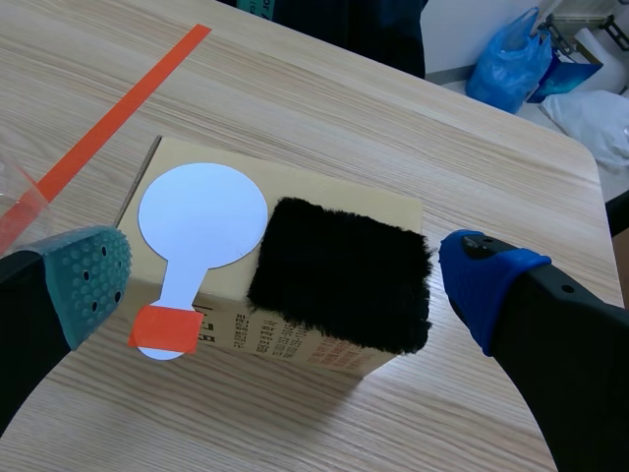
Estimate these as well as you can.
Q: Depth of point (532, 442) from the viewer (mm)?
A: 290 millimetres
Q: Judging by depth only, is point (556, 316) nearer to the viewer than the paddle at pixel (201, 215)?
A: Yes
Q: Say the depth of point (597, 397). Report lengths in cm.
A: 6 centimetres
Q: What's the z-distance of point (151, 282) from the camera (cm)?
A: 19 centimetres
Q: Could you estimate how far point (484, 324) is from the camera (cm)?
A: 10 centimetres
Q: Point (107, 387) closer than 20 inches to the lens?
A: Yes
